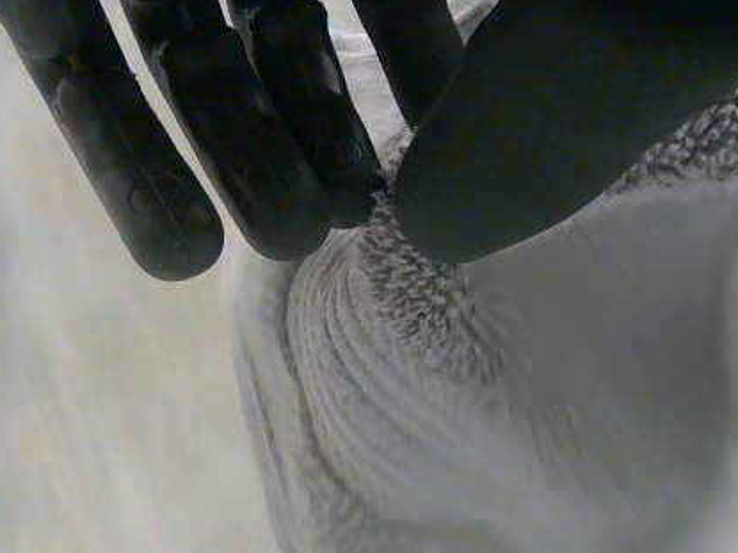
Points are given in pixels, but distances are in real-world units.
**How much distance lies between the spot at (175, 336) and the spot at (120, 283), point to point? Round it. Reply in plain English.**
About 6 centimetres, straight-line.

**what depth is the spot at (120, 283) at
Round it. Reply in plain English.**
I'd estimate 54 centimetres.

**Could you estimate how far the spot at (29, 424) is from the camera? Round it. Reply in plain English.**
Close to 53 centimetres.

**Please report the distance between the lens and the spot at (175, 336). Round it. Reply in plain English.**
The spot at (175, 336) sits about 54 centimetres away.

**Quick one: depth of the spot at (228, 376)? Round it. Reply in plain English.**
It's roughly 54 centimetres from the lens.

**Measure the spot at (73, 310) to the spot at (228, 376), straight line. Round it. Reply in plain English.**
The distance is about 13 centimetres.

